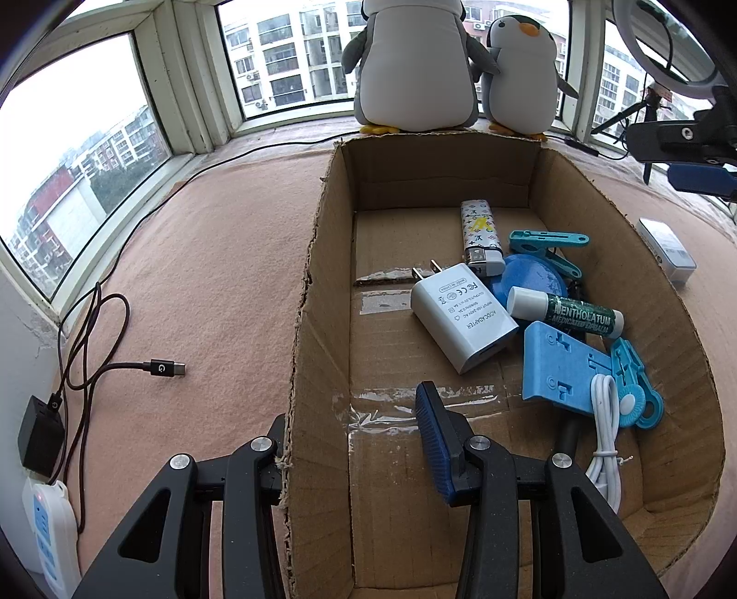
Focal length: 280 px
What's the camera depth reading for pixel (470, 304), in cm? around 12.9cm
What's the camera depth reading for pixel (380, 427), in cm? around 12.1cm
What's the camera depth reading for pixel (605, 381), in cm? around 9.0cm
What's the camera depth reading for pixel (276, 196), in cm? around 25.6cm
